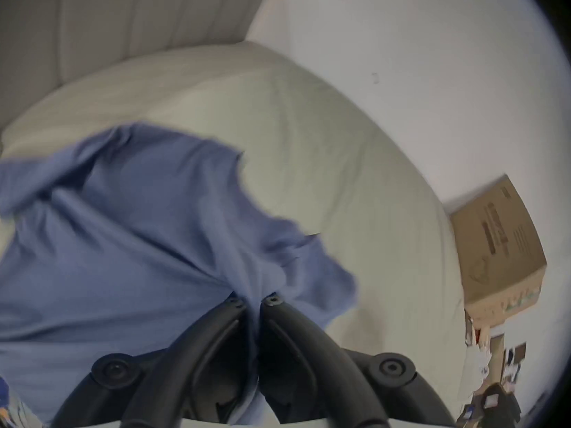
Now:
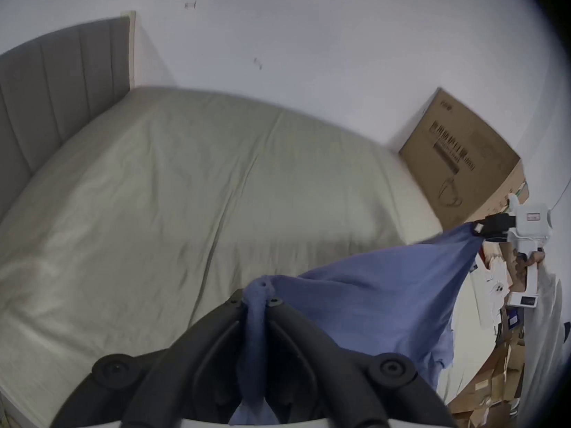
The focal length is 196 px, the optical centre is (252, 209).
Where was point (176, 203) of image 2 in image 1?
[305, 164]
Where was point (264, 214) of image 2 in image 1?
[371, 214]
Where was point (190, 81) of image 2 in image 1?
[306, 62]
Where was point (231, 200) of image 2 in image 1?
[349, 187]
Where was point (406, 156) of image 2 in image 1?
[455, 221]
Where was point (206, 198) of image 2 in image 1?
[330, 174]
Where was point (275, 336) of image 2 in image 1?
on the gripper
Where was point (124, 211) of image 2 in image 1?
[250, 143]
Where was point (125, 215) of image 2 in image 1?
[250, 147]
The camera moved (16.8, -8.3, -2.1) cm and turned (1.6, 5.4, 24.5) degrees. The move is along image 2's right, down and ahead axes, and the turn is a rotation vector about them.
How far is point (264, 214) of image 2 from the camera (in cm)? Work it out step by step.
In image 1: (371, 214)
Lens distortion: too large to triangulate
Depth ≈ 39.4 cm
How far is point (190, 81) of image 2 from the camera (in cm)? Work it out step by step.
In image 1: (306, 62)
Lens distortion: too large to triangulate
Depth ≈ 74.4 cm
